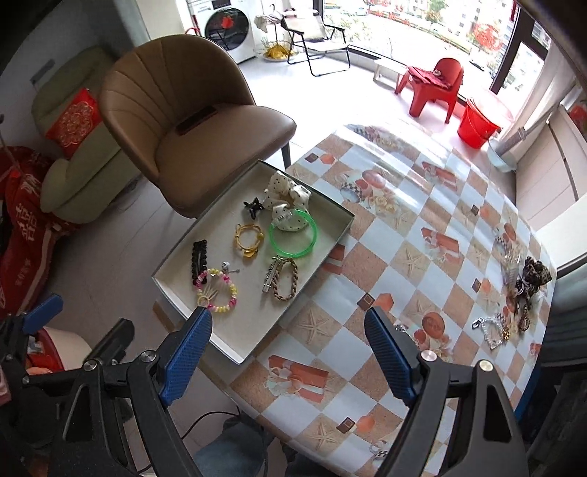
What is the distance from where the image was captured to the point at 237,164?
61.6 cm

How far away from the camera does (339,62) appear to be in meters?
1.626

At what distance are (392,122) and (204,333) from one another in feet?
2.036

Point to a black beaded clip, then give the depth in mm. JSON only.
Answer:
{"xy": [198, 261], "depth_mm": 367}

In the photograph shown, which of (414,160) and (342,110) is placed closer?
(414,160)

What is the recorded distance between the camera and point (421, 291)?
0.338 meters

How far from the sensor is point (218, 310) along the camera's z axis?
0.338m

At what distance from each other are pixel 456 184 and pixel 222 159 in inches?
25.34

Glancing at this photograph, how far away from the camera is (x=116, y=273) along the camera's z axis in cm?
100.2

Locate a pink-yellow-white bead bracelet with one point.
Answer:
(220,290)

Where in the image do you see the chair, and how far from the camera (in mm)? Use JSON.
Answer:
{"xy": [205, 135], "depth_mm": 669}

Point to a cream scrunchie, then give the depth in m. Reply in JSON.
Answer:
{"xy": [290, 192], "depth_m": 0.381}

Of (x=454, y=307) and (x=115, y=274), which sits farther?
(x=115, y=274)

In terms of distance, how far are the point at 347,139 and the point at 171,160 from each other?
56.3 cm

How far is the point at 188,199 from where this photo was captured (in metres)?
0.581

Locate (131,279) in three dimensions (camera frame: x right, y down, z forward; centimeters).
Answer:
(-82.6, 15.5, 98.6)

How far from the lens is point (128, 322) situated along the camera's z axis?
0.127m

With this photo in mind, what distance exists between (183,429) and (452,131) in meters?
2.570

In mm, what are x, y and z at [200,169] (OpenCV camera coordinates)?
(-263, -243, 614)

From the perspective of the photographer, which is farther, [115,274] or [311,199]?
[115,274]

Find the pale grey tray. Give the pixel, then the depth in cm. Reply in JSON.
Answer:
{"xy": [341, 220], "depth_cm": 38.0}

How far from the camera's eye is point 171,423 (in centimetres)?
5.0

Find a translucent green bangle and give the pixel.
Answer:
(293, 235)
